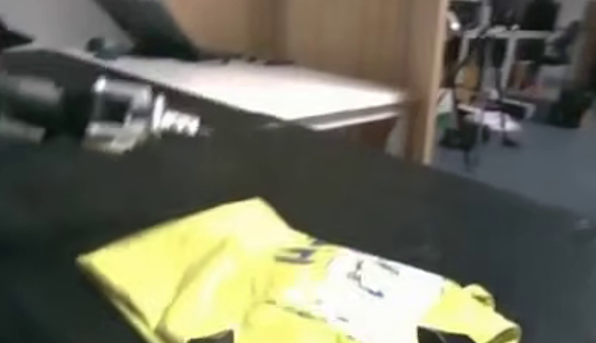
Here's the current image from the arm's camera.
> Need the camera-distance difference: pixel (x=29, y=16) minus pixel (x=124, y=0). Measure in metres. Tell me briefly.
Approximately 1.70 m.
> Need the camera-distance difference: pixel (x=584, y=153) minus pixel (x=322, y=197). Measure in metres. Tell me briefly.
Approximately 3.38 m.
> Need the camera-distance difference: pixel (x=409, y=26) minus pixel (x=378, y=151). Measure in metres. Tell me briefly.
Approximately 0.88 m.
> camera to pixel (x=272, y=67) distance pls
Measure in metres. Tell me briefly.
Depth: 1.73 m.
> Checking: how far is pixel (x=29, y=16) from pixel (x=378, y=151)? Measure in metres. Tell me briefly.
Somewhere around 3.35 m.
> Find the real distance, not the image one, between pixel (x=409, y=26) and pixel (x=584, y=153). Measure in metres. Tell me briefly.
Best guess: 3.03 m.
